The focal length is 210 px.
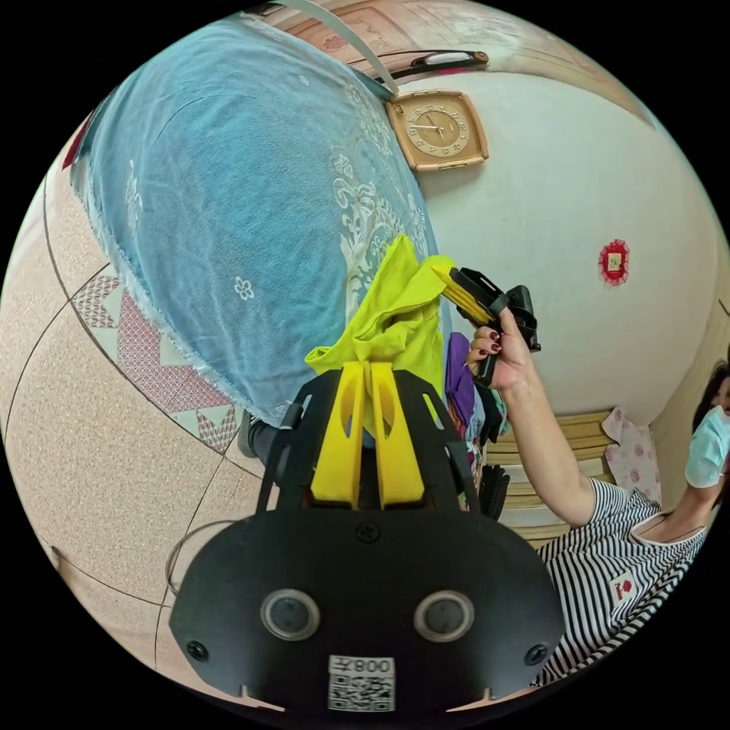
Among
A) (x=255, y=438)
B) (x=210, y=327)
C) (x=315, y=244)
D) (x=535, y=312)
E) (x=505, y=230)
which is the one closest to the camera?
(x=315, y=244)

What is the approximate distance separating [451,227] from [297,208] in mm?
1130

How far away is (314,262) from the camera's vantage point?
18.6cm

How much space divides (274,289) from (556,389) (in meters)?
2.218

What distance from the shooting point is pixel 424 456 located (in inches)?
2.84

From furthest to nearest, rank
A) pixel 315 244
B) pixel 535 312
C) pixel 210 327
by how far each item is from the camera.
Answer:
pixel 535 312 → pixel 210 327 → pixel 315 244

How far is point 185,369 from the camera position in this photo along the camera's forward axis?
0.514 meters

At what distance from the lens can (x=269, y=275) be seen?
169mm

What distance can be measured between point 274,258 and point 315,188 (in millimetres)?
100

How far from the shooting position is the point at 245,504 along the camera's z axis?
0.652m

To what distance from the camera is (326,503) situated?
0.199 feet

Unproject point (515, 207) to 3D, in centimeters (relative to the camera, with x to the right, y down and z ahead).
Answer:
(76.8, -84.2, 74.0)

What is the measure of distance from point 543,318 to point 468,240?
735 mm

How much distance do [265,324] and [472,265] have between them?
126.0 cm

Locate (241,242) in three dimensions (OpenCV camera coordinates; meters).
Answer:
(-0.109, -0.110, 0.144)

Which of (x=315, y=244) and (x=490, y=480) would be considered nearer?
(x=315, y=244)

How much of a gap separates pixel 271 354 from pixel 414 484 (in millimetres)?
219

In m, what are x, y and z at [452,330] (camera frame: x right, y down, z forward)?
(0.521, -0.249, 1.241)

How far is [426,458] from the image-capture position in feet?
0.235

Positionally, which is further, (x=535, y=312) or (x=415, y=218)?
(x=535, y=312)

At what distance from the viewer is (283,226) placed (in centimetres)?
15.5

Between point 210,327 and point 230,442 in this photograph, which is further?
point 230,442

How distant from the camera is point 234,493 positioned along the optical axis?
622 mm
